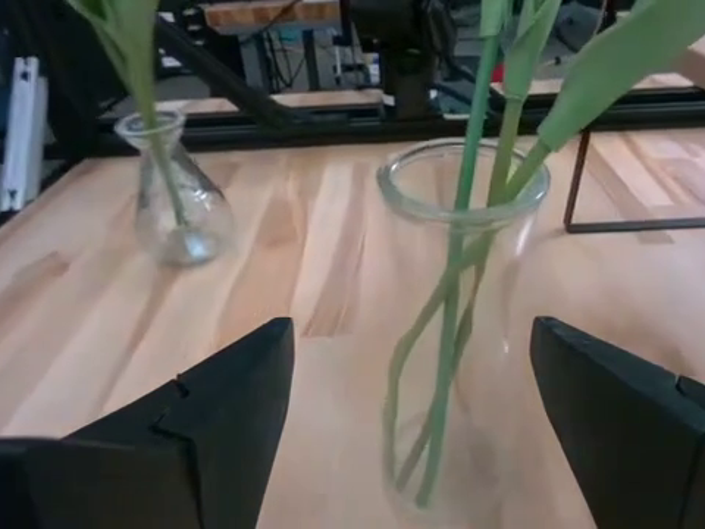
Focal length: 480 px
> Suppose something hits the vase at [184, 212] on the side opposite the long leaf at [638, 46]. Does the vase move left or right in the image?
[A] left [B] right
[B]
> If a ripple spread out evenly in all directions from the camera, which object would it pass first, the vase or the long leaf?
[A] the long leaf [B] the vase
[A]
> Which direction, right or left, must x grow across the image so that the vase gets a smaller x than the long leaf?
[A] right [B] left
[A]
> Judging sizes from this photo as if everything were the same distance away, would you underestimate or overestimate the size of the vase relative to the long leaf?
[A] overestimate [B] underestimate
[B]
